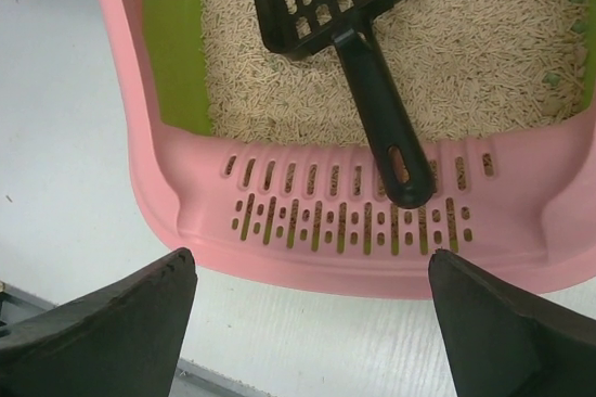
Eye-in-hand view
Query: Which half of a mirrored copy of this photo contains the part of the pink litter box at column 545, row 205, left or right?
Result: Left
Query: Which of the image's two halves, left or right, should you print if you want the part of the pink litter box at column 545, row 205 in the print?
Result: Right
